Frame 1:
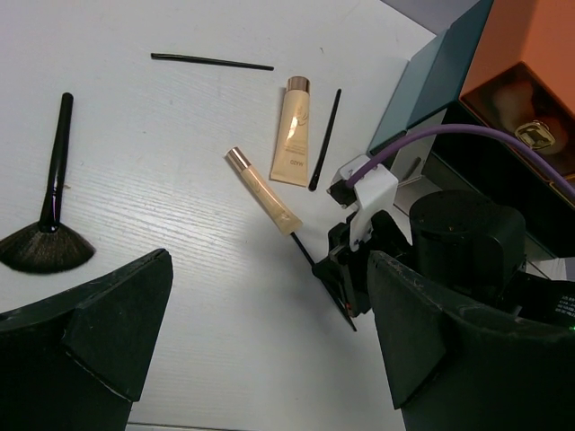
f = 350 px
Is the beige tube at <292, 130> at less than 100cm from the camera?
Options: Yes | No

Yes

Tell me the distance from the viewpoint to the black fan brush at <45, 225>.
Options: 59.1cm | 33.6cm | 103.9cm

33.6cm

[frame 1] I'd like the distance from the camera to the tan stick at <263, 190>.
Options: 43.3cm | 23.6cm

43.3cm

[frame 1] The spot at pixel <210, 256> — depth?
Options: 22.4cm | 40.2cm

40.2cm

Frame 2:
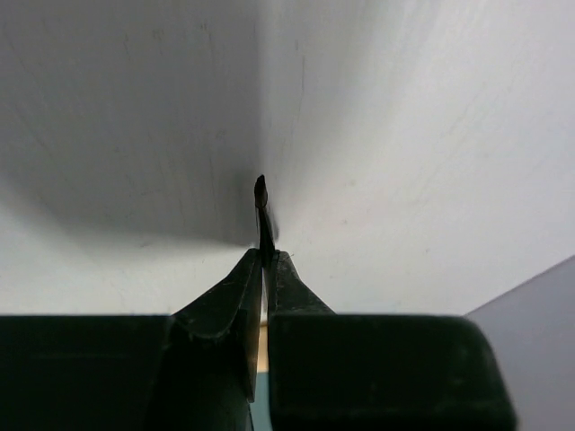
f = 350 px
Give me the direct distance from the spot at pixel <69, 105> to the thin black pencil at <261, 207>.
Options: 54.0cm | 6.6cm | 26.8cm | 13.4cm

6.6cm

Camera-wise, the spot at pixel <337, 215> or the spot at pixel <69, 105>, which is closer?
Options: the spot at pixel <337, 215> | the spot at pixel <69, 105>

the spot at pixel <69, 105>

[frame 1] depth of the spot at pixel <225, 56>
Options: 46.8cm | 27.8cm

46.8cm

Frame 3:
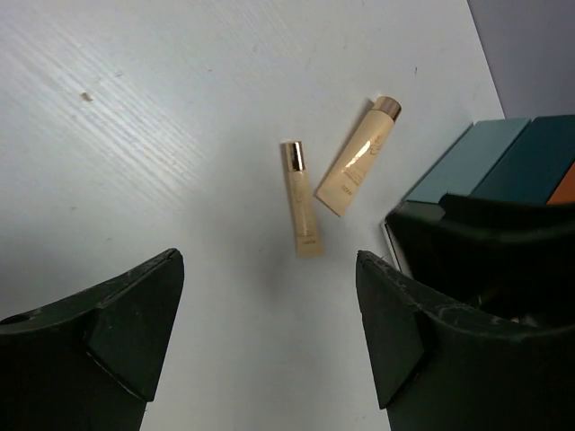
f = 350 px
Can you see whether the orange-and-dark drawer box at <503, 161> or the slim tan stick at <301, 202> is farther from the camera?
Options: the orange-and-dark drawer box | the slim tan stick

the orange-and-dark drawer box

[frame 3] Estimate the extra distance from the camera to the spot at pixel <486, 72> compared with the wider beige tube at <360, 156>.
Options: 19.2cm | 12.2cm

19.2cm

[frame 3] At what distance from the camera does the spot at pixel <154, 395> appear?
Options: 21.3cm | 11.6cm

11.6cm

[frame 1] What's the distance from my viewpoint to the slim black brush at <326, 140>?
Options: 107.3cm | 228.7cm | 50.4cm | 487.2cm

50.4cm

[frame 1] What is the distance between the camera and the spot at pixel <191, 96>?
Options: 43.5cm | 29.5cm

43.5cm

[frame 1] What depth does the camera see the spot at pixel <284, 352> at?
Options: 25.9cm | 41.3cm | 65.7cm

41.3cm

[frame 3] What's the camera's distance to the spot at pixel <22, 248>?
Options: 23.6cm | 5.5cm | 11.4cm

23.6cm

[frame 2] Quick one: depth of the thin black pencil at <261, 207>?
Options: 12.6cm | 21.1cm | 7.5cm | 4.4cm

12.6cm

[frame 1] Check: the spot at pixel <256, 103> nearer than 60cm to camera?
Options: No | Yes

Yes

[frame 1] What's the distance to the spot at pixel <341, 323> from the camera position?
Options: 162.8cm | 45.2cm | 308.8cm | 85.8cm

45.2cm

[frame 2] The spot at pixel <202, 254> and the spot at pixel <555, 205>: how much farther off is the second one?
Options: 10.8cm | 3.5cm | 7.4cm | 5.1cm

5.1cm

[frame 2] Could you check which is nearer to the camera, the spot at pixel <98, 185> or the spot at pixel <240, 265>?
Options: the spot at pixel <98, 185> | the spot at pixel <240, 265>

the spot at pixel <98, 185>

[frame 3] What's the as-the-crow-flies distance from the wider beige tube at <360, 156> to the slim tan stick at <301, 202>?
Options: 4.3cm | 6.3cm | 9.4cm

9.4cm

